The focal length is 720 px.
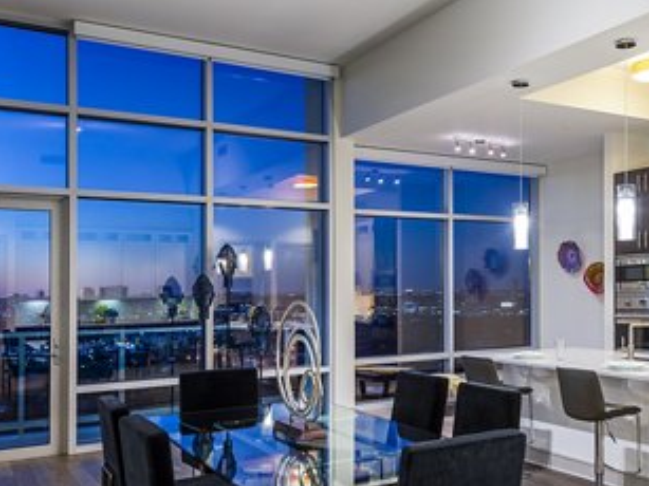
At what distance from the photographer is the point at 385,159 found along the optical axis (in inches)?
334

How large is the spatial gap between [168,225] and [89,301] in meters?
0.95

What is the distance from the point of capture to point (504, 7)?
510cm

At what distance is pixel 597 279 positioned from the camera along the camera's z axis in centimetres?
833

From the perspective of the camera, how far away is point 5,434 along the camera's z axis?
6.48 metres

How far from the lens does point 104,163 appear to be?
6807mm

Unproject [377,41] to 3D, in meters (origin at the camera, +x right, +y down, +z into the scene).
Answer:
(0.50, -1.84, 6.75)

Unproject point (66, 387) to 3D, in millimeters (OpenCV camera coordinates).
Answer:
(-2150, 1244, 6540)

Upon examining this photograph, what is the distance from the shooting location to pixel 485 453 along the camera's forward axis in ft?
7.57

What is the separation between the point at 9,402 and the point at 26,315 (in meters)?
0.73

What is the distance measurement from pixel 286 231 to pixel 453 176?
103 inches

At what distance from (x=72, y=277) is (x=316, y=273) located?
2.25 metres

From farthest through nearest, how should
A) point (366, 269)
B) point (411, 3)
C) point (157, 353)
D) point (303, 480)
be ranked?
1. point (366, 269)
2. point (157, 353)
3. point (411, 3)
4. point (303, 480)

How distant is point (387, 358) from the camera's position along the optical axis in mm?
8373

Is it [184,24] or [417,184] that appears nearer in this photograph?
[184,24]

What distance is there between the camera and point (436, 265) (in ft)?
29.2

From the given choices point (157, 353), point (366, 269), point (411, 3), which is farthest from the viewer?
point (366, 269)

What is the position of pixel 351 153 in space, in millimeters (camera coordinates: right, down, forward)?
(308, -926, 7637)

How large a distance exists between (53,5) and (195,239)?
2.21 metres

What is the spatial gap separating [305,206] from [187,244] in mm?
1207

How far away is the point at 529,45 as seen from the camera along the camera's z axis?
4.82m

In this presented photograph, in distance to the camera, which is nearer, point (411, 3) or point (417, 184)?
point (411, 3)

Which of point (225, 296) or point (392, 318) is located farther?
point (392, 318)
